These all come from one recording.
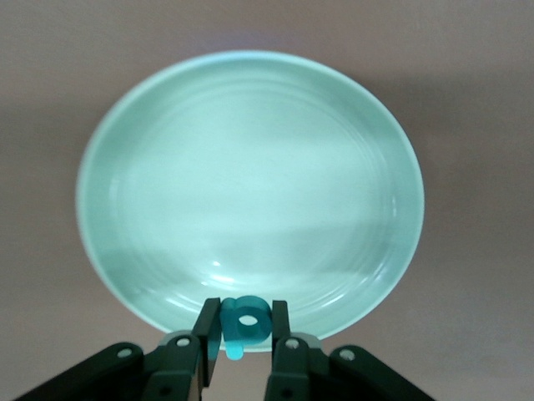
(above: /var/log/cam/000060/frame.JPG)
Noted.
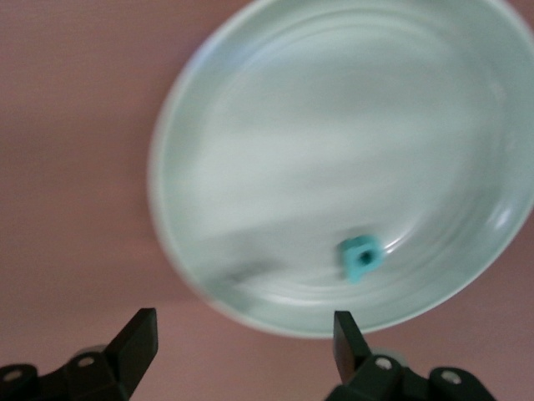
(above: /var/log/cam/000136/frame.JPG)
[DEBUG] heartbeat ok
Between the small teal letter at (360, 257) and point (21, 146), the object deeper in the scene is the small teal letter at (360, 257).
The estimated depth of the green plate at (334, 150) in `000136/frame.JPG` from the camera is 17.4 cm.
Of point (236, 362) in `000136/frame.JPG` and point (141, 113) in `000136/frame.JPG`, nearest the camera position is point (141, 113) in `000136/frame.JPG`.
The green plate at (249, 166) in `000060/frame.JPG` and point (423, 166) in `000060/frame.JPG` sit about 10.8 cm from each other.
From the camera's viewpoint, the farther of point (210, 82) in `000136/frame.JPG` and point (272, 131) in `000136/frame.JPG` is point (272, 131) in `000136/frame.JPG`.
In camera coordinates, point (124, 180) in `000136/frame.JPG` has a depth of 17.8 cm.
